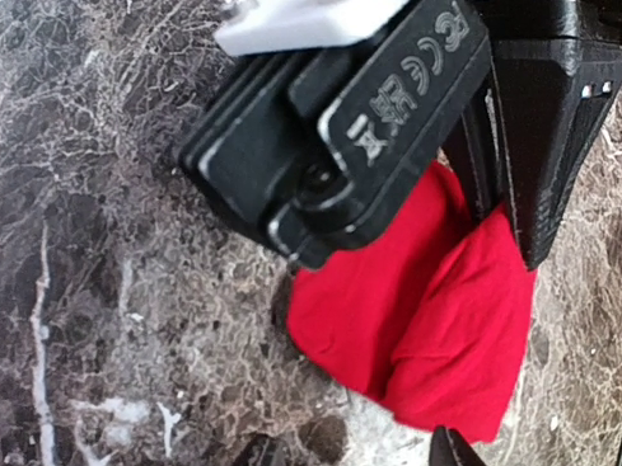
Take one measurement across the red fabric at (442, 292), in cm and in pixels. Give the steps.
Actual size ≈ 7.1 cm
Opposite edges: (367, 395), (503, 210)
Size in pixels = sqrt((503 - 367)^2 + (395 - 210)^2) = 230 px
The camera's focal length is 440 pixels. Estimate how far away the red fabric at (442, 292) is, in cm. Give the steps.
Distance = focal length * actual size / size in pixels = 440 * 7.1 / 230 = 13.6 cm
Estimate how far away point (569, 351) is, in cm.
15.2
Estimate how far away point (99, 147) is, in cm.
13.9
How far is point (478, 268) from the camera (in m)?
0.122
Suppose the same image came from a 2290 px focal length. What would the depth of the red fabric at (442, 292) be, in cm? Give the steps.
Distance = focal length * actual size / size in pixels = 2290 * 7.1 / 230 = 70.7 cm
